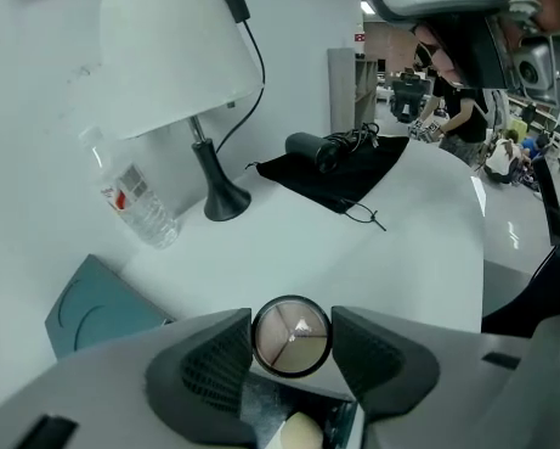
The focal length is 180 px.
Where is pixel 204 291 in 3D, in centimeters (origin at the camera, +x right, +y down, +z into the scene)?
(-10.9, 9.6, 24.8)

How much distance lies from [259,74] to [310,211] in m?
0.227

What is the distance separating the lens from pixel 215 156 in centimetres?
29.8

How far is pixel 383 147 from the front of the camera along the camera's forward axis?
428mm

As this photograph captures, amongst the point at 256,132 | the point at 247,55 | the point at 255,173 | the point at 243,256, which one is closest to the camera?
the point at 247,55

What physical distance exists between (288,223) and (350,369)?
250 mm

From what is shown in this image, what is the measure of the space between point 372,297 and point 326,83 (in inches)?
39.29

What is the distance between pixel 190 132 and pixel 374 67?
1.526 m

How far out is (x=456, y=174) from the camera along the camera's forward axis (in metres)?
0.328

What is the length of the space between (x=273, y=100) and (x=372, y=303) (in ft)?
1.987

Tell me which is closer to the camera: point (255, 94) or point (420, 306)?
point (420, 306)

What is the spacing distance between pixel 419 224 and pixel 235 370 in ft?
1.053

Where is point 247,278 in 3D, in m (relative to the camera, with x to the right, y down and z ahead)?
(-0.047, 0.076, 0.253)

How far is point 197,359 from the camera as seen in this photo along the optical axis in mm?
52

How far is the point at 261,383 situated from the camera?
0.156m

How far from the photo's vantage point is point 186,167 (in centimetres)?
36.4

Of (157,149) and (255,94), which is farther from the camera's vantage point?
(255,94)

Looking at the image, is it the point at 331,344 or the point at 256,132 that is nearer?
the point at 331,344

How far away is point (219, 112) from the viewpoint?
0.386 meters

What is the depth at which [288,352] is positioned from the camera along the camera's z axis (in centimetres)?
8.7

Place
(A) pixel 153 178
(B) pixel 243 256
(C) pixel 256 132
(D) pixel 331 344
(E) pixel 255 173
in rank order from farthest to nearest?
(C) pixel 256 132 > (E) pixel 255 173 > (A) pixel 153 178 > (B) pixel 243 256 > (D) pixel 331 344

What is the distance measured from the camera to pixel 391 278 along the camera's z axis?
0.213 metres

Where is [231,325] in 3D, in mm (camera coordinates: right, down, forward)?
(-22, 45, 75)
